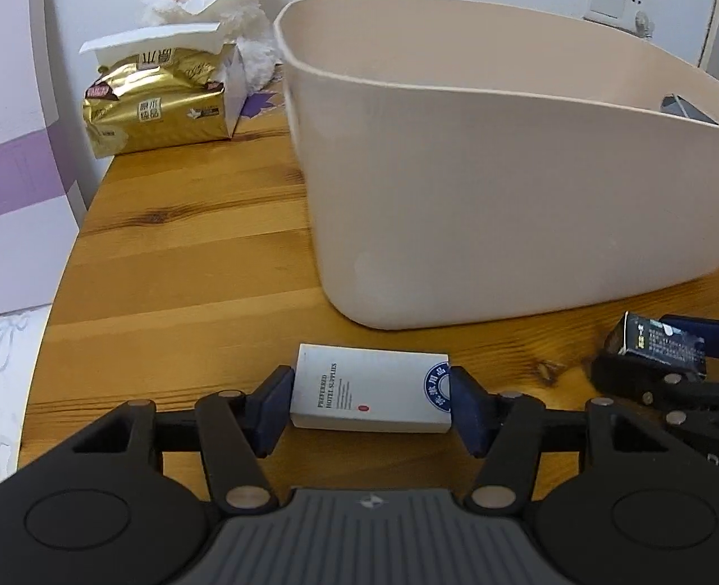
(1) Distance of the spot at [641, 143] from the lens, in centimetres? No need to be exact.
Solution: Around 11 centimetres.
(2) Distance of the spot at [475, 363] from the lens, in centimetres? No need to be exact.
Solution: Around 18 centimetres.
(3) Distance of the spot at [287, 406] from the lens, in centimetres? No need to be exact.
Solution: Around 14 centimetres.
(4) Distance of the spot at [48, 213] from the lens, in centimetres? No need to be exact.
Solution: Around 43 centimetres.
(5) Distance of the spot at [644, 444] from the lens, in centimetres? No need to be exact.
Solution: Around 7 centimetres.
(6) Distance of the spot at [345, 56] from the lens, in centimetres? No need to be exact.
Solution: Around 25 centimetres.
